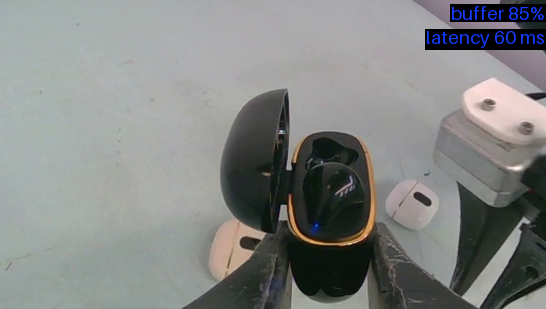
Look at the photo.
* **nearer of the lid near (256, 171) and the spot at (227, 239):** The lid near (256, 171).
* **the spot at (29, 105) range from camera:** 451 millimeters.
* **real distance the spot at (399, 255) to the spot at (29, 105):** 428 millimeters.
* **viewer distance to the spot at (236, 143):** 113 millimeters.
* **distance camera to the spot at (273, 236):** 129 millimeters.
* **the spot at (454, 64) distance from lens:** 696 millimeters.
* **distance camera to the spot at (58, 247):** 342 millimeters.
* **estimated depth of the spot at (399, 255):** 109 millimeters.
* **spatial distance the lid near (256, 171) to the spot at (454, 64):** 671 millimeters.
